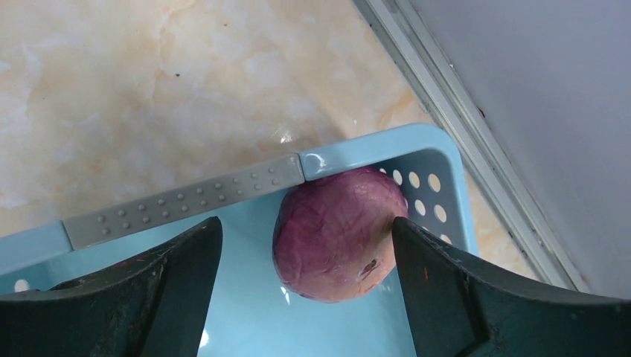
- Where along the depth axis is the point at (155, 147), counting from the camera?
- The distance between the lens and the point at (155, 147) is 181 mm.
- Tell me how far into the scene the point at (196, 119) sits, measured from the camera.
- The distance between the camera and the point at (196, 119) comes out to 185 mm.
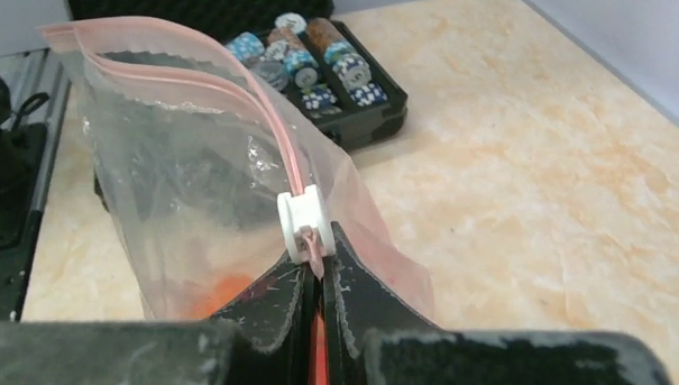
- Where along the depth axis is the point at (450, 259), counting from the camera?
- The distance between the lens and the point at (450, 259) is 445 mm.
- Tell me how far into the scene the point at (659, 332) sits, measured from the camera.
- The distance between the camera and the point at (659, 332) comes out to 388 mm.
